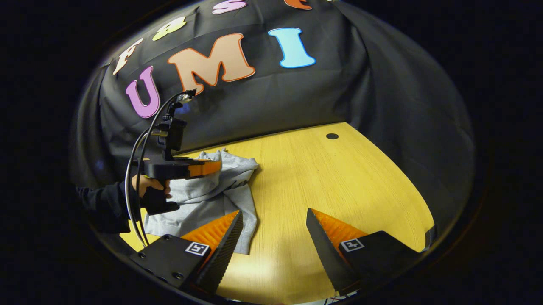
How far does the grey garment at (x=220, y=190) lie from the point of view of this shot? 36.4 centimeters
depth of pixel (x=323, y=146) 50.5 centimeters
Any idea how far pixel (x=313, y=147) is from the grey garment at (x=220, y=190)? 37.4 centimeters
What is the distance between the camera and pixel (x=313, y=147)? 51.3 centimeters
